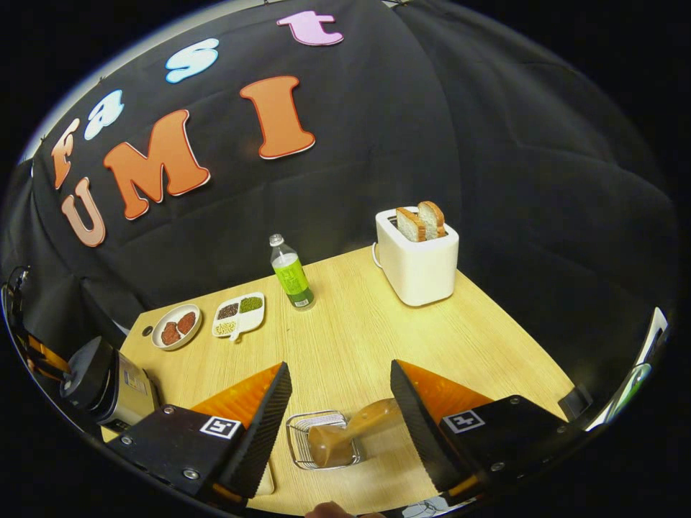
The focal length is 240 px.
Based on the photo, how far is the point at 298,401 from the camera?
0.304 metres

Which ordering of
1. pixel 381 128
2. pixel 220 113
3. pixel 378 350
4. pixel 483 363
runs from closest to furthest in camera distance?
pixel 483 363 < pixel 378 350 < pixel 220 113 < pixel 381 128

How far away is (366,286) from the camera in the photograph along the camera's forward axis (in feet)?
1.839

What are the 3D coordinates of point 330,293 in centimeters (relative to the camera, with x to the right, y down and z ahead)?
(-3.6, 9.7, 57.0)

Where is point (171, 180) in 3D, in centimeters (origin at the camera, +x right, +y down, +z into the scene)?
(-51.0, -27.1, 50.4)

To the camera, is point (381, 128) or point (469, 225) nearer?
point (381, 128)

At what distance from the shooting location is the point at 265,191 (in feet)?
2.030

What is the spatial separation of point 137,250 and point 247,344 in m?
0.601

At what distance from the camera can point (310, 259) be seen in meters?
0.771

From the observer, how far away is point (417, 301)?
0.438 metres

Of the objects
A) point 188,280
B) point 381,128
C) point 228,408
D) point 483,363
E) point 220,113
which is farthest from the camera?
point 188,280

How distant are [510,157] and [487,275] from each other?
48.9cm

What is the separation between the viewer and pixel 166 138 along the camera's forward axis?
0.427m

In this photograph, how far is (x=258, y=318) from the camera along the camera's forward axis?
515 mm

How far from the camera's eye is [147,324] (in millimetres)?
595

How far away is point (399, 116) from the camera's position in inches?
22.78

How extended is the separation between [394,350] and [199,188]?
0.685 meters

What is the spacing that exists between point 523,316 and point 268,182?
97.2cm

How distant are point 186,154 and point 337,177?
0.461 metres

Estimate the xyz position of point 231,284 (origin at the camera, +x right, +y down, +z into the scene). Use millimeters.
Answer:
(-402, 101, 743)

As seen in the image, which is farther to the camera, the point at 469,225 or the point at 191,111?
the point at 469,225

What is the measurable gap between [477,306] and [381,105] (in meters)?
0.670
